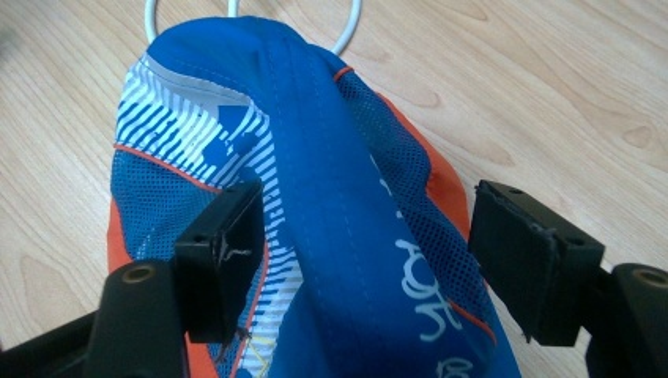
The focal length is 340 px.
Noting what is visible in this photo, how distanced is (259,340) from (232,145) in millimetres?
77

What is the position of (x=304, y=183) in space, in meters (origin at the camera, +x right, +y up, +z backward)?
(-0.007, 0.002, -0.083)

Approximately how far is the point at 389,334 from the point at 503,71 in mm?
183

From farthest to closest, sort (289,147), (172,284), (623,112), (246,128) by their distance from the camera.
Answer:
(623,112) > (246,128) > (289,147) > (172,284)

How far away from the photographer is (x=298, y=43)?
0.092m

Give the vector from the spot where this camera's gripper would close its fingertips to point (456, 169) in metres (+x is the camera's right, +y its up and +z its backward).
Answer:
(0.059, 0.020, -0.076)

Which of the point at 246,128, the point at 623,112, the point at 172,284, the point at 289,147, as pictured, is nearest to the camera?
the point at 172,284

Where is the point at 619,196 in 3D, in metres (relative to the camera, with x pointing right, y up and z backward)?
(0.152, -0.003, -0.180)

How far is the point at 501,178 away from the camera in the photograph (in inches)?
7.30

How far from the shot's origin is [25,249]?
0.186 metres

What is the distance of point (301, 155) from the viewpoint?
0.275 ft

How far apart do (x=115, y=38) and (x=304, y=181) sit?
21.4cm

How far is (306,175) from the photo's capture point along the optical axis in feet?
0.272

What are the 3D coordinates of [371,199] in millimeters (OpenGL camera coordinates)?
(9, -2, -82)

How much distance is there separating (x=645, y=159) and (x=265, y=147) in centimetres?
20.2

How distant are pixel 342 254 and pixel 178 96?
0.329ft

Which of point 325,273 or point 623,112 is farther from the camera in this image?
point 623,112

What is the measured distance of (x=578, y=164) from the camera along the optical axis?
7.29 inches

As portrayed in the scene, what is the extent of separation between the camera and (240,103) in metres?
0.133

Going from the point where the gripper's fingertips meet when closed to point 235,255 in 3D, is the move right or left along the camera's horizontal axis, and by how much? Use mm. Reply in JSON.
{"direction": "left", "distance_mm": 31}

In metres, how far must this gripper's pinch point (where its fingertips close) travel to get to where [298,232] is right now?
0.035

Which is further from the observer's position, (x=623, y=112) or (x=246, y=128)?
(x=623, y=112)

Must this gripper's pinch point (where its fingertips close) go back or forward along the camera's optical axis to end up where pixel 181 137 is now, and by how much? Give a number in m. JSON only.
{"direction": "forward", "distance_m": 0.030}

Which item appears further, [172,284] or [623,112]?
[623,112]

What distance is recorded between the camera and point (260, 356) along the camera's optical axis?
0.127m

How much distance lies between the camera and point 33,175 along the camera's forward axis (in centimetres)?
19.7

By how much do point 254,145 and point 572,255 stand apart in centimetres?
11.2
